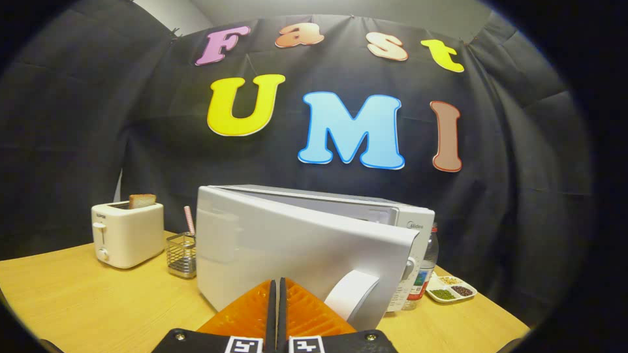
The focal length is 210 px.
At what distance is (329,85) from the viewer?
2.383 ft

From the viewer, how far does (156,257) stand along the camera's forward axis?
41.9cm

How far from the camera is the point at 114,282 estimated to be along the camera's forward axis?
0.23 metres

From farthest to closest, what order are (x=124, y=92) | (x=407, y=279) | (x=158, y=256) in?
(x=124, y=92), (x=158, y=256), (x=407, y=279)

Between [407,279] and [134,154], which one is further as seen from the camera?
[134,154]

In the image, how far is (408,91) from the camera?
2.305 ft

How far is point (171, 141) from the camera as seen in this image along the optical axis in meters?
0.73

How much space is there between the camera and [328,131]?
2.286 ft

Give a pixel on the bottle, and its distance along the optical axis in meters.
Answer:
[424, 269], 0.320 meters

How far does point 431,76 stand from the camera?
71.2 cm

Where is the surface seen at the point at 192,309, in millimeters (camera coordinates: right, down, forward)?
(-199, 259, 251)

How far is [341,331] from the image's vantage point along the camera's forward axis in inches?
2.90

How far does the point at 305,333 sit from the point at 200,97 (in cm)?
94.7

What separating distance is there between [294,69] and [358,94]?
0.902 feet

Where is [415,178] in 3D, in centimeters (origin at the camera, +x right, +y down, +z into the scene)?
(34.2, 0.0, 66.3)

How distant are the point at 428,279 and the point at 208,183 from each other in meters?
0.75

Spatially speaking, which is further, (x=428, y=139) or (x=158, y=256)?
(x=428, y=139)

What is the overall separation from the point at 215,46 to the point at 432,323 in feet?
4.65
